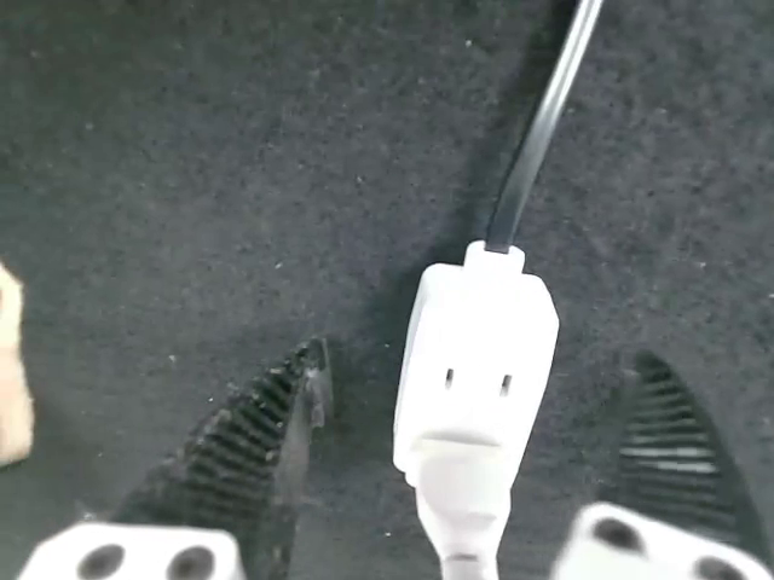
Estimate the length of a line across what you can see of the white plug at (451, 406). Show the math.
True size ≈ 2.9 cm
Edges: (398, 395), (532, 424)
Size in the image = √((532 − 398)² + (424 − 395)²) = 137 px
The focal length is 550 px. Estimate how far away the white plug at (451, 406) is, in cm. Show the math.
Depth = focal length × true size ÷ size in the image = 550 × 2.9 ÷ 137 = 11.6 cm
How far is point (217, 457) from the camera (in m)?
0.091
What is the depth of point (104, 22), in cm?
10.2
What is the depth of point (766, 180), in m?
0.116
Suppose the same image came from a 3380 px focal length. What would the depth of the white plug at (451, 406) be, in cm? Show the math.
Depth = focal length × true size ÷ size in the image = 3380 × 2.9 ÷ 137 = 71.5 cm
